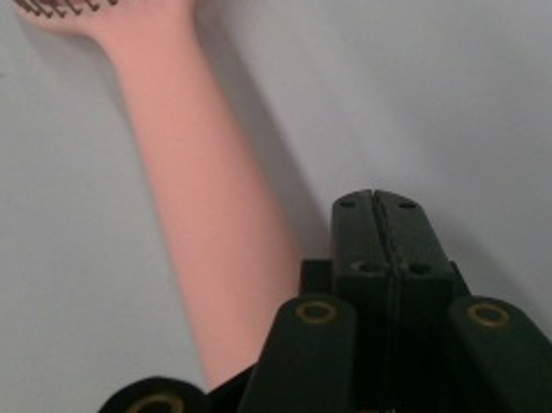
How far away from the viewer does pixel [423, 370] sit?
2.9 inches
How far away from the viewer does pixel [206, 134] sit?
3.9 inches
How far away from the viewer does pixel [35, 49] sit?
5.8 inches
